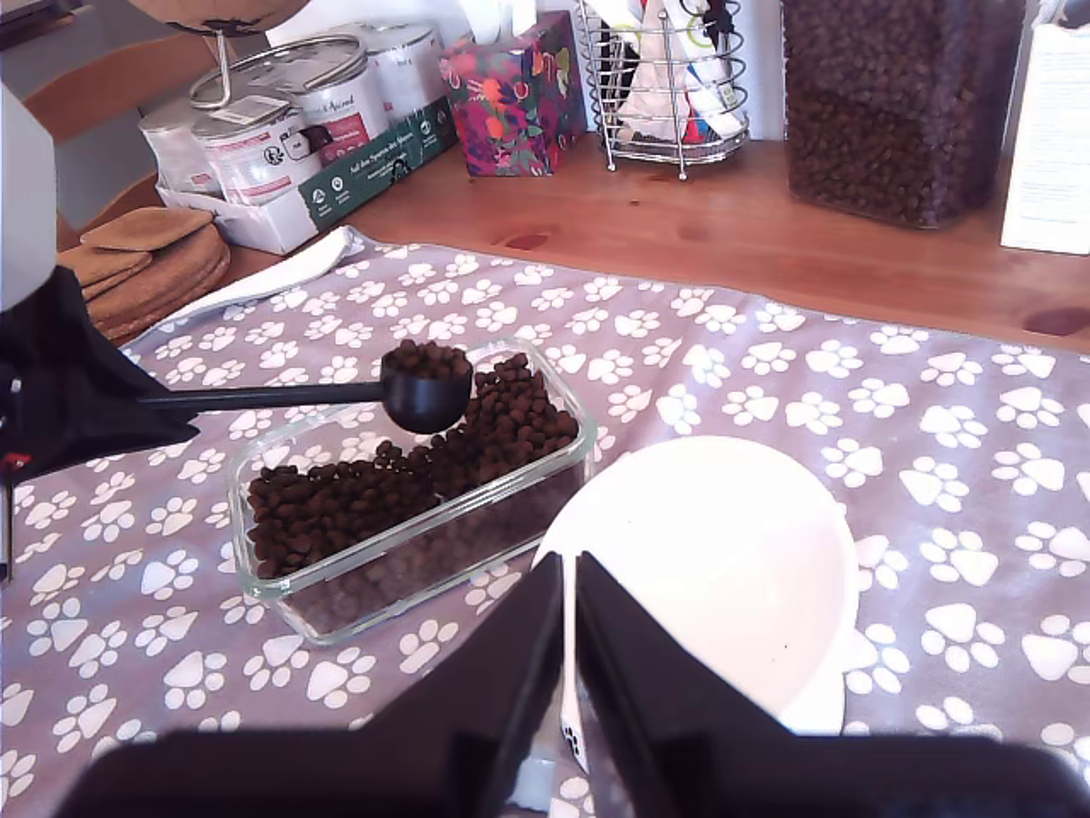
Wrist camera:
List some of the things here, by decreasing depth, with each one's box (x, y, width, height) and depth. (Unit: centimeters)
1. white tin can: [366, 24, 80, 99], 81.6 cm
2. white tin can: [298, 58, 92, 107], 77.5 cm
3. white tin can: [138, 97, 82, 97], 77.3 cm
4. brown coaster: [80, 208, 133, 43], 76.6 cm
5. cardboard tray: [157, 99, 301, 155], 75.8 cm
6. floral tissue box: [441, 12, 145, 164], 73.9 cm
7. brown coaster: [89, 225, 136, 100], 73.8 cm
8. white tin can: [192, 94, 130, 110], 73.2 cm
9. wire basket: [579, 0, 170, 181], 70.5 cm
10. rectangular glass container: [782, 0, 243, 228], 53.1 cm
11. white paper card: [1001, 24, 89, 232], 50.1 cm
12. clear kibble container: [228, 339, 370, 305], 37.0 cm
13. white bowl: [536, 436, 322, 295], 31.6 cm

